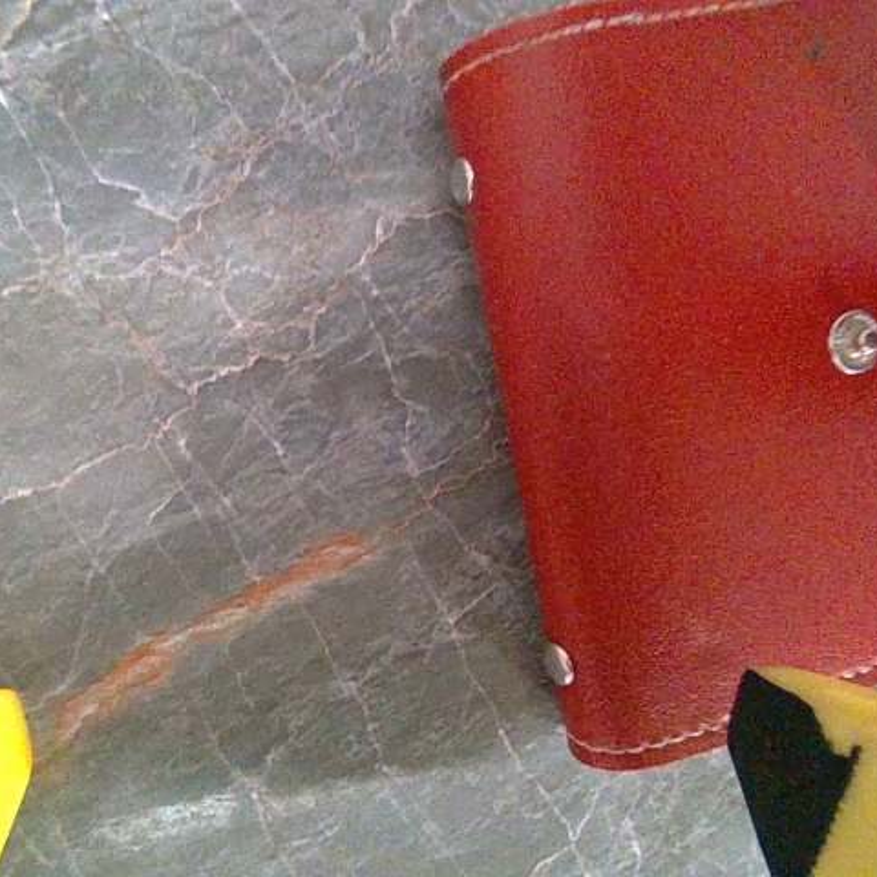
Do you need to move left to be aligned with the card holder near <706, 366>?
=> No.
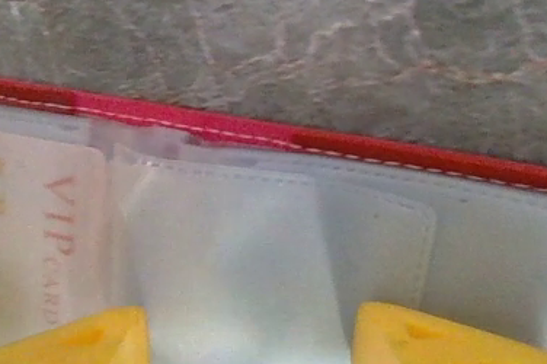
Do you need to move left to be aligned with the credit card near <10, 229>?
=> Yes.
